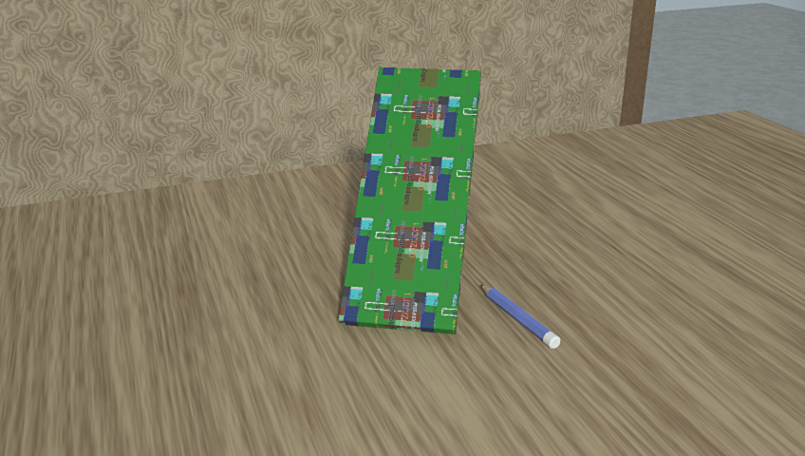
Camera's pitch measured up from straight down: 65°
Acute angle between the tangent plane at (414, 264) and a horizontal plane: 41°
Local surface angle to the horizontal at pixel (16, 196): 90°
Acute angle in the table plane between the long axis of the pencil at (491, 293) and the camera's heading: 28°
